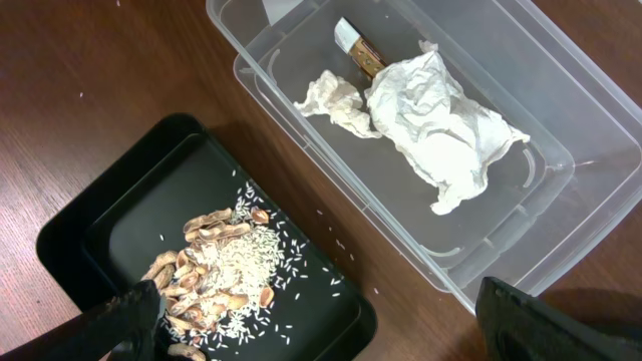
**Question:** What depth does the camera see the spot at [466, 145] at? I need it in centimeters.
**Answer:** 28.5

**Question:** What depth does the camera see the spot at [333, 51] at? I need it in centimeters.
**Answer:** 34.5

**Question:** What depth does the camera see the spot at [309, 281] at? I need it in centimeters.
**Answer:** 31.9

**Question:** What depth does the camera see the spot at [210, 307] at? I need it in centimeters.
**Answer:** 31.3

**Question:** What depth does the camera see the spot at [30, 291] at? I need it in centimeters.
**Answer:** 32.3

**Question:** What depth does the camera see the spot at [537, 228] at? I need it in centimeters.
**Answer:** 30.1

